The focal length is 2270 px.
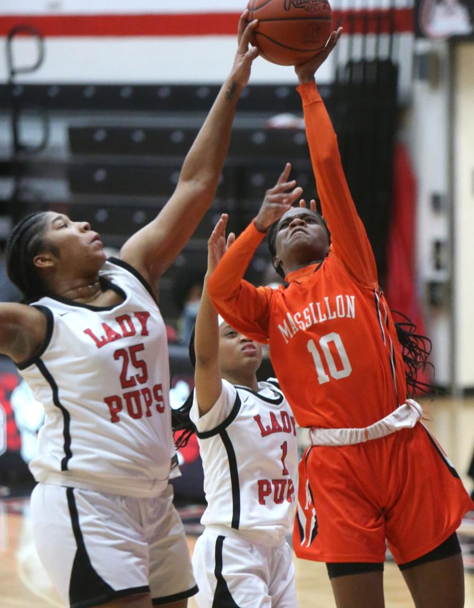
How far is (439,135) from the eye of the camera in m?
25.0

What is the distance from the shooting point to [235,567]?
23.3 feet

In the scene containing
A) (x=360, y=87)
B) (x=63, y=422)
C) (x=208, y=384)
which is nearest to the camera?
(x=63, y=422)

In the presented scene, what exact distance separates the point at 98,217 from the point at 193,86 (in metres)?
1.89

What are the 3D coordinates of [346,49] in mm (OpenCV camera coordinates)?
(1207, -2796, 24880)

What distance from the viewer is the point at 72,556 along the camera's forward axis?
230 inches

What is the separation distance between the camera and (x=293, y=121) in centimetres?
2424

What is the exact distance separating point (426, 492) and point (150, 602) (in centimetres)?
111

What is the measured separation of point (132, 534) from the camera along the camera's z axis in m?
5.97

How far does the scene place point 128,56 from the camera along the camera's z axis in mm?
26962

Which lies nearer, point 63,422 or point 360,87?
point 63,422

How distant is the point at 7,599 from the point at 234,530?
4.26 metres

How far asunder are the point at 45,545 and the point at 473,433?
1444 cm

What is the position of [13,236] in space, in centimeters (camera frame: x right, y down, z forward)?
(-63, -19, 641)

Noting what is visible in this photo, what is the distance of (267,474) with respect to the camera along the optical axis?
7.37m

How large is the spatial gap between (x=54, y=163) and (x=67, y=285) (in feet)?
68.6

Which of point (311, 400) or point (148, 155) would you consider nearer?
point (311, 400)

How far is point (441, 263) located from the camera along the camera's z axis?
2495 cm

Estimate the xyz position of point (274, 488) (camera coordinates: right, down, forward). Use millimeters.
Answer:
(121, 600, 7373)

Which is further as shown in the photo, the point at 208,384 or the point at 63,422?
the point at 208,384

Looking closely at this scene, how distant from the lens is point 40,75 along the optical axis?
27.9m

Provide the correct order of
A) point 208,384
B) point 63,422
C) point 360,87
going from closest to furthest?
point 63,422, point 208,384, point 360,87

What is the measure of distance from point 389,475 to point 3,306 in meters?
1.36
